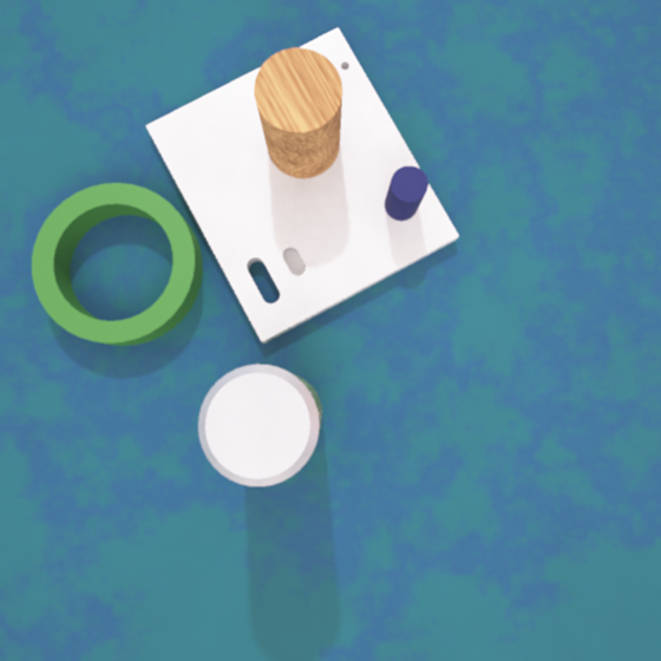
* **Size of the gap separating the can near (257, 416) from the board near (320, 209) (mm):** 21
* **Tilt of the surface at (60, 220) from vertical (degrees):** 90
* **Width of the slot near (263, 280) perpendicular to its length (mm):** 12
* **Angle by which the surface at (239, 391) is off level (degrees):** 0
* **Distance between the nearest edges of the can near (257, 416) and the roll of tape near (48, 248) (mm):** 65
